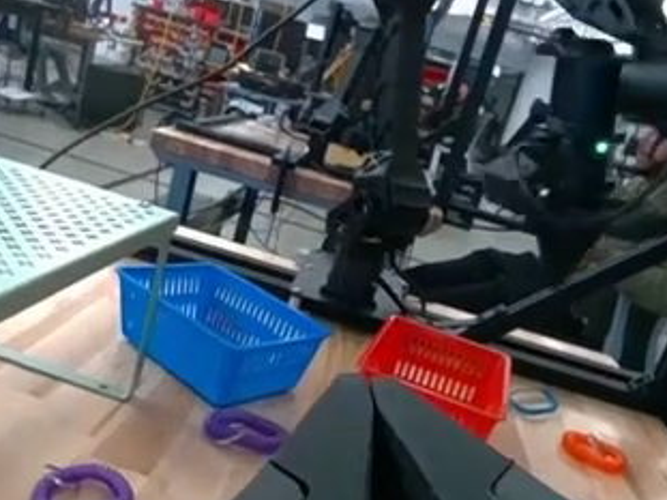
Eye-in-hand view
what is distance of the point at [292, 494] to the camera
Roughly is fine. About 0.07 m
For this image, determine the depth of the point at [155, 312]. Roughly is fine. About 0.53 m
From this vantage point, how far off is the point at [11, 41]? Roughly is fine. About 4.04 m
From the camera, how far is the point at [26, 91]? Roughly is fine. About 4.00 m
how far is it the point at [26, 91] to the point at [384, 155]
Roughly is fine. About 3.82 m
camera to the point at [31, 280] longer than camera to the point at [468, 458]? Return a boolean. True
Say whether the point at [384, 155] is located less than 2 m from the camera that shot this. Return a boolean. True
